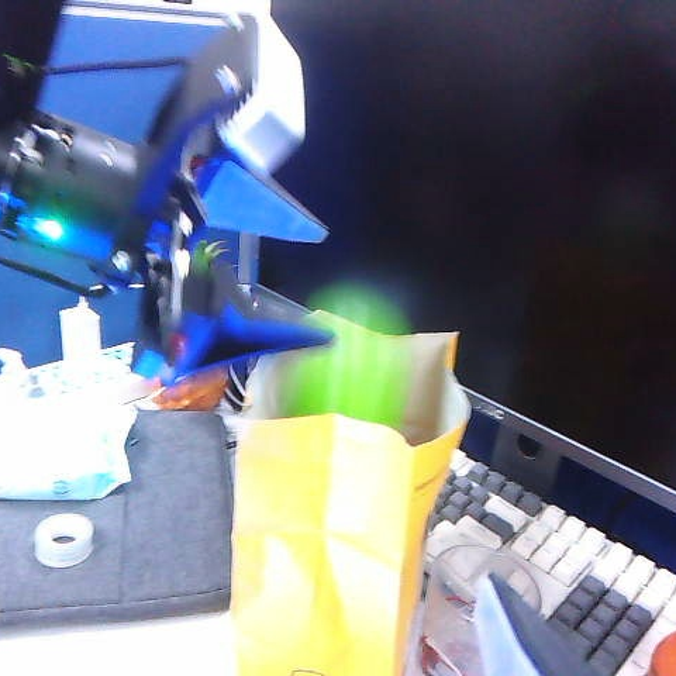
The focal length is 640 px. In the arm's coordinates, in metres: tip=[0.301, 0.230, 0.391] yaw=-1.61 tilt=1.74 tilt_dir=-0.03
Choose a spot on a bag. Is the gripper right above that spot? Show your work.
Bag: at (335, 493)
Spot straight below the gripper: below the image
Error right in the image ≈ 0.037 m
Error up in the image ≈ 0.183 m
Image right, in the arm's axes = (cos(yaw), sin(yaw)) = (cos(-1.61), sin(-1.61)) = (-0.039, -0.999)
Image up, in the arm's axes = (-sin(yaw), cos(yaw)) = (0.999, -0.039)
Move = error right × image right + error up × image up = 0.037 × (-0.039, -0.999) + 0.183 × (0.999, -0.039) = (0.181, -0.044) m
New position = tip + move = (0.301, 0.230) + (0.181, -0.044) = (0.482, 0.186) m
Distance to move = √(0.181² + (-0.044)²) = 0.186 m
Lined up (within 0.02 m)? 0.186 ≥ 0.02, so no
